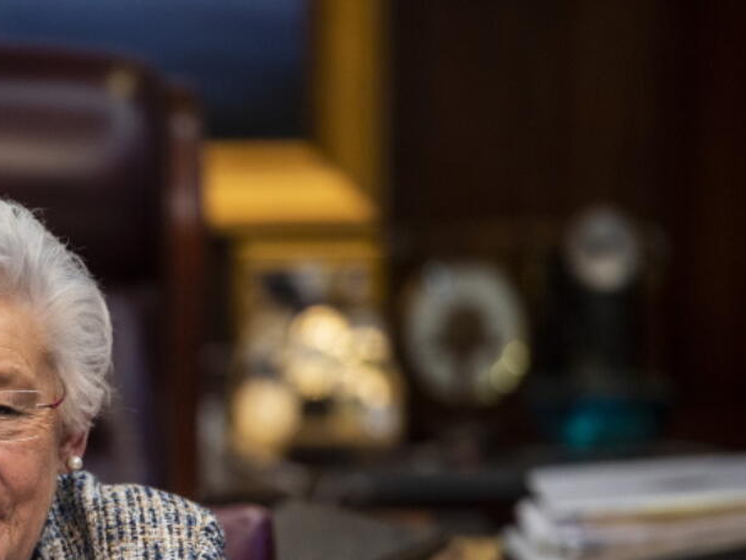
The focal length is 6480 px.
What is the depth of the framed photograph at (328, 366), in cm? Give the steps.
Opposite edges: (318, 238), (318, 450)
Physical size ≈ 20.9 cm
Size in pixels = 450 − 238 = 212 px
Depth = focal length × physical size ÷ size in pixels = 6480 × 20.9 ÷ 212 = 638.8 cm
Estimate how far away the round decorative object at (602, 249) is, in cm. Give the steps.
Opposite edges: (602, 204), (602, 294)
Physical size ≈ 8.7 cm
Size in pixels = 294 − 204 = 90 px
Depth = focal length × physical size ÷ size in pixels = 6480 × 8.7 ÷ 90 = 626.4 cm
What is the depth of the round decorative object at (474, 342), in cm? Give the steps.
Opposite edges: (466, 259), (466, 406)
Physical size ≈ 14.6 cm
Size in pixels = 406 − 259 = 147 px
Depth = focal length × physical size ÷ size in pixels = 6480 × 14.6 ÷ 147 = 643.6 cm
